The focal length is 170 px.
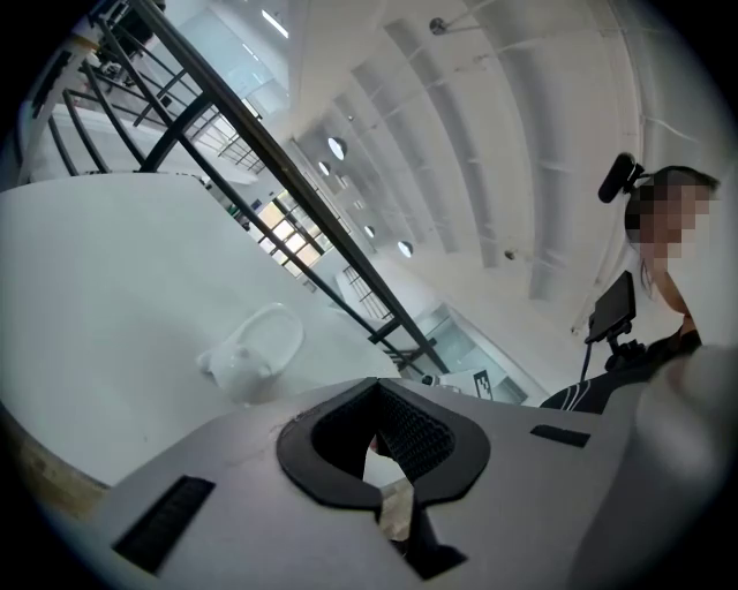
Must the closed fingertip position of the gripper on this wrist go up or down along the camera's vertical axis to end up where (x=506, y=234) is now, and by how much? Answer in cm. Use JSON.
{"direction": "up", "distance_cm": 134.0}

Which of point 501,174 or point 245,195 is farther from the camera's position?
point 245,195

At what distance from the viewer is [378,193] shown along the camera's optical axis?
5.660m

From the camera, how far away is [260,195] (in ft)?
17.594

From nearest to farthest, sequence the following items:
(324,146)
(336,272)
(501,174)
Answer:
(501,174) → (324,146) → (336,272)

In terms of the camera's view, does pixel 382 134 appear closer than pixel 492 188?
No

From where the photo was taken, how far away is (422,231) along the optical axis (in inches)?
219.72

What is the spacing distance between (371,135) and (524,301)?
5877 millimetres

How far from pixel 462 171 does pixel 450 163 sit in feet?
1.188

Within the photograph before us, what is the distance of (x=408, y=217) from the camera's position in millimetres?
5583

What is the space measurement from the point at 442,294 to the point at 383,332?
14.233 feet

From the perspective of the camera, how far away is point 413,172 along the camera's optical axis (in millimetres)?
3972

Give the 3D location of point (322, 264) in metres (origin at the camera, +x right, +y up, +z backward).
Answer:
(-2.254, 1.321, -7.488)

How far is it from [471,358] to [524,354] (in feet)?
6.319

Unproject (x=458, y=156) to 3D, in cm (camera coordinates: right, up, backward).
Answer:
(165.5, 269.5, -266.9)

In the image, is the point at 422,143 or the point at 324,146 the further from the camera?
the point at 324,146

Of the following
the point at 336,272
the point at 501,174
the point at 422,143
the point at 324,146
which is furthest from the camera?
the point at 336,272

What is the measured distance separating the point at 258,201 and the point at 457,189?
6636 millimetres

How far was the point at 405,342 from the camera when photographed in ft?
14.199

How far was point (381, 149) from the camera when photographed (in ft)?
13.141

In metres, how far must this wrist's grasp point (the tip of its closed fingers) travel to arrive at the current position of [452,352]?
5.981

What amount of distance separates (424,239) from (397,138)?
328.9 cm

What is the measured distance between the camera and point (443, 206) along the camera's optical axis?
4.150m

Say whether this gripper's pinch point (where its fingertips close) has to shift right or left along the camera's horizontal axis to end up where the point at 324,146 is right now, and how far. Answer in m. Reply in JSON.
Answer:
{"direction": "left", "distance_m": 1.675}

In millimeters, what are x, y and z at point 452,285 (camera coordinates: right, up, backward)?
(2368, 269, -4940)

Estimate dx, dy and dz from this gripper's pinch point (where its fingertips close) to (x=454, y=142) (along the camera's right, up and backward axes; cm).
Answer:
(153.2, 292.9, -238.0)

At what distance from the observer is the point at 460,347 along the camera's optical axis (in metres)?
5.151
